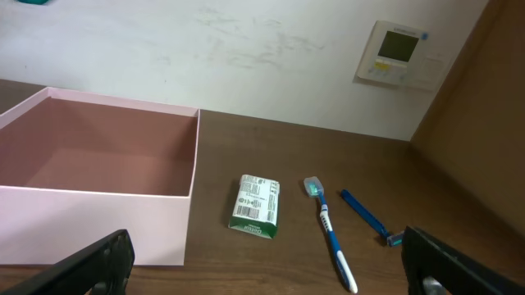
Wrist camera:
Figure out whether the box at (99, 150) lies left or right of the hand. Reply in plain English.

For alignment with the box at (99, 150), the direction of travel is left.

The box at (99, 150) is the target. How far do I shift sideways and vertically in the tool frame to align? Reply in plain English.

To center the box at (99, 150) on the tool axis, the gripper moves 9.5in to the left and 3.8in down.

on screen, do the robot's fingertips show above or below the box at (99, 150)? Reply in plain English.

In the frame, the robot's fingertips are below the box at (99, 150).

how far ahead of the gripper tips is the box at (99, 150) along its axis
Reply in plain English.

Only counting the approach direction, the box at (99, 150) is forward of the fingertip plane by 11.1in.

